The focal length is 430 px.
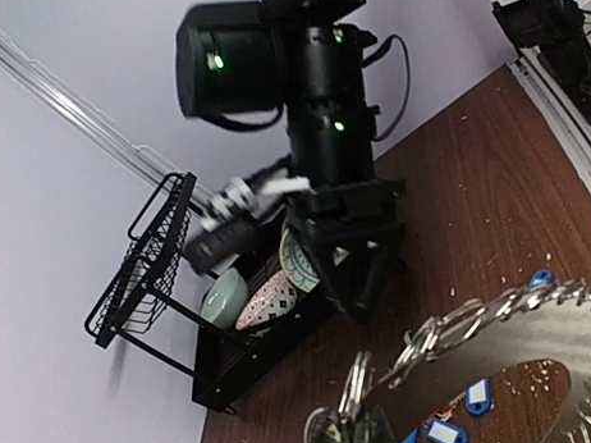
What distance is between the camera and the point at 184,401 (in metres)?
0.72

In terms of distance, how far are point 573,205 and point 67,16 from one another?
912 mm

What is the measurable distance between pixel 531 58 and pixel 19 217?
0.91 meters

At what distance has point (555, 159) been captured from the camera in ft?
1.39

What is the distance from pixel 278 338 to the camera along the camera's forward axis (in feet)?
1.88

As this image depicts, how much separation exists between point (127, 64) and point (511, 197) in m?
0.73

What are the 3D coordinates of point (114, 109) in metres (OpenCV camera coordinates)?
(-0.397, -0.236, 0.860)

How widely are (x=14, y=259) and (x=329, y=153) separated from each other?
641mm

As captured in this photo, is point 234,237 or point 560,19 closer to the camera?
point 234,237

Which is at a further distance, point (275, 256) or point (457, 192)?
point (275, 256)

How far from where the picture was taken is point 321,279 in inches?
11.25

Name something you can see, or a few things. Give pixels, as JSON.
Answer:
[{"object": "keyring", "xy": [528, 350]}]

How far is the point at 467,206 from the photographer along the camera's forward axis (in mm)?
505

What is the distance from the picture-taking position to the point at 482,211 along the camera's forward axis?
0.48m

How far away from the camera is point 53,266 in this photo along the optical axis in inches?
27.04

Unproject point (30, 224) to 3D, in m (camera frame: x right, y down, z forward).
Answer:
(-0.488, 0.011, 0.690)

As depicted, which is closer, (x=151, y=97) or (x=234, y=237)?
(x=234, y=237)

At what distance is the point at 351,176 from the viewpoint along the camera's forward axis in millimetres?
273
